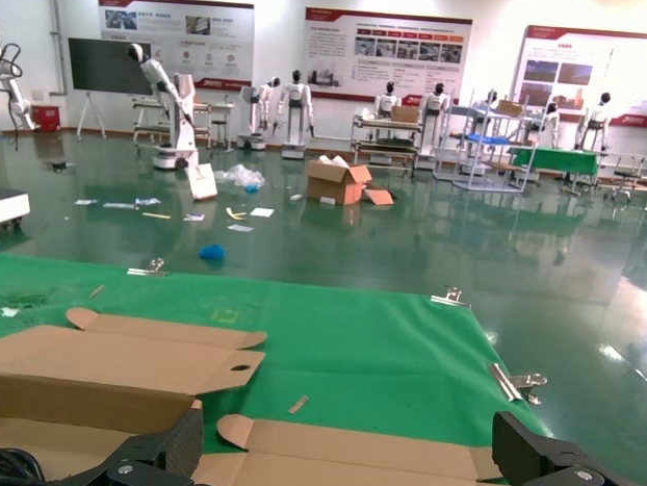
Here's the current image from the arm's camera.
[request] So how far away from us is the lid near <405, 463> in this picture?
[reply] ~41.1 cm.
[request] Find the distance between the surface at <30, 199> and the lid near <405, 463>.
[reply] ~422.3 cm.
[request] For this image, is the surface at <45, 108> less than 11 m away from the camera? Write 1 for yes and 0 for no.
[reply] 1
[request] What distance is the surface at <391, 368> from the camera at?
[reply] ~56.6 cm.
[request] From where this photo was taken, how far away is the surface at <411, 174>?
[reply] ~596.2 cm.
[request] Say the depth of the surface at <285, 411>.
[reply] ~47.0 cm.
